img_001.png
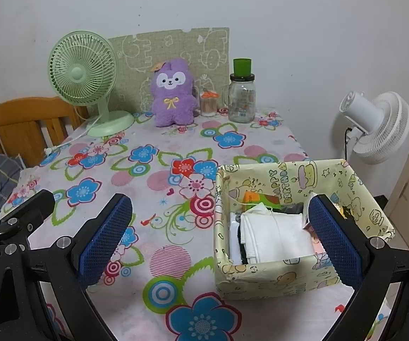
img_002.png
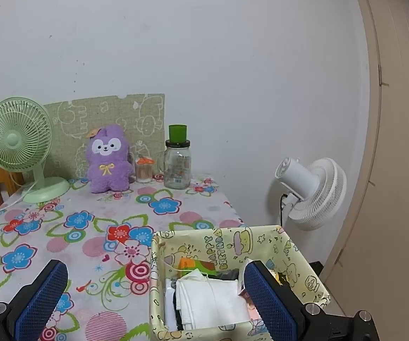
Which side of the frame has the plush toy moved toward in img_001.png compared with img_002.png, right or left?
Right

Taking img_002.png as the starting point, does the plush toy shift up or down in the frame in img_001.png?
Up

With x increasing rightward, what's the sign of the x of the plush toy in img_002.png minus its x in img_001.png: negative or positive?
Negative

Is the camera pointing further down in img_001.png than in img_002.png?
Yes

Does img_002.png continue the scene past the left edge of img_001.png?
No

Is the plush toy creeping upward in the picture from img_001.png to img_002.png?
No

